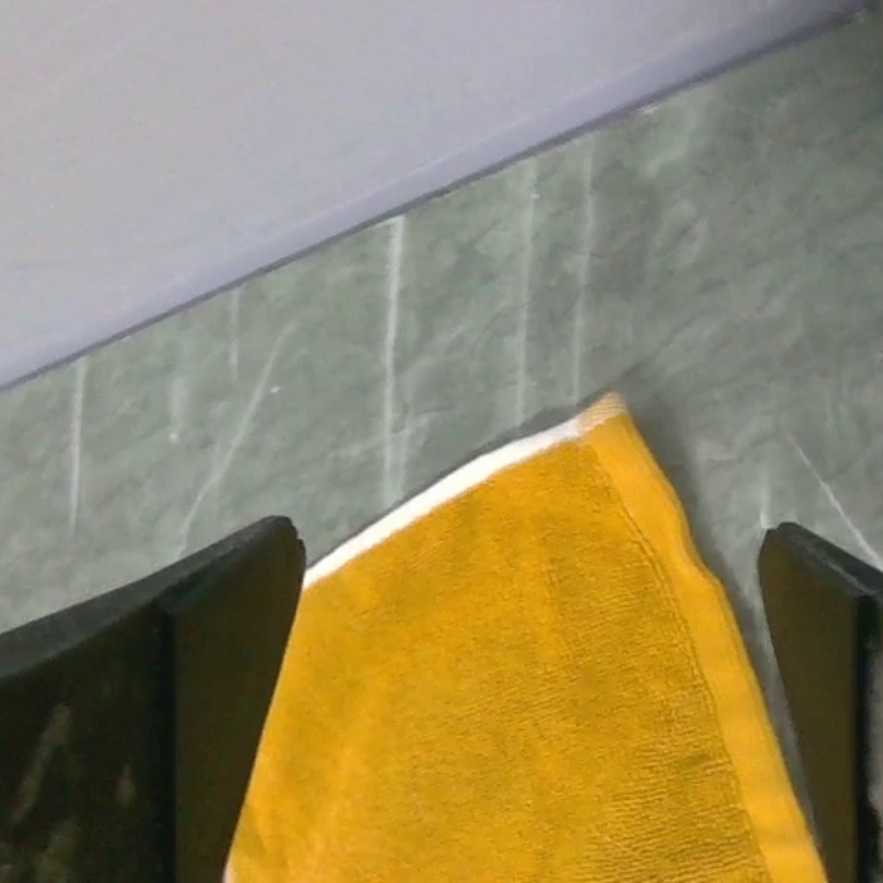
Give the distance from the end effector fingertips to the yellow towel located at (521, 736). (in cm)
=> 9.5
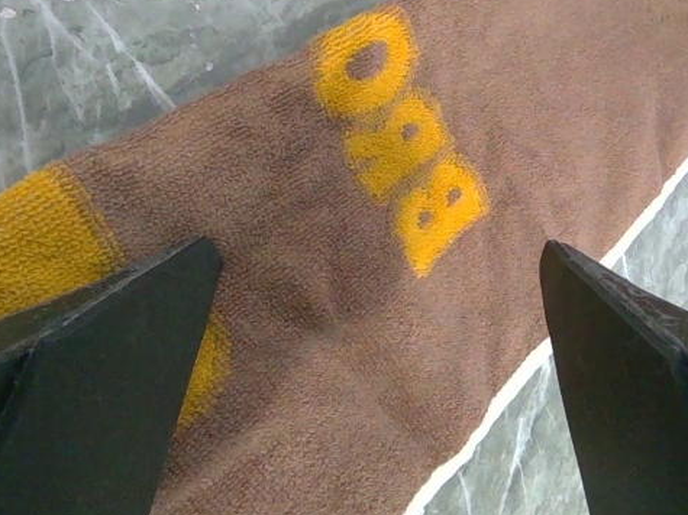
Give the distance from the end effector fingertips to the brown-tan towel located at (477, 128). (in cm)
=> 7.1
